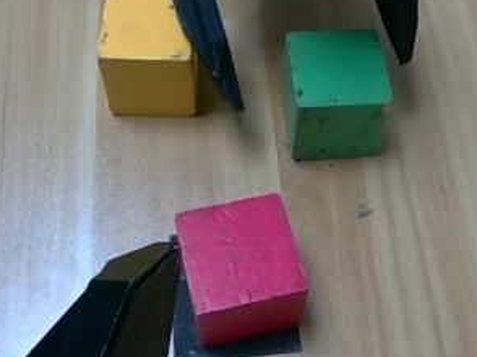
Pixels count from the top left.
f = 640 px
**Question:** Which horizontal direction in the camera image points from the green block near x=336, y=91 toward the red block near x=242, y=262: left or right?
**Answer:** left

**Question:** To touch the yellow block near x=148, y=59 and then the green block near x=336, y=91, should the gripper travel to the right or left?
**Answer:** right

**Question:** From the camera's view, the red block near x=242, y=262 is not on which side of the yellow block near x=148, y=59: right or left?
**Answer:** left

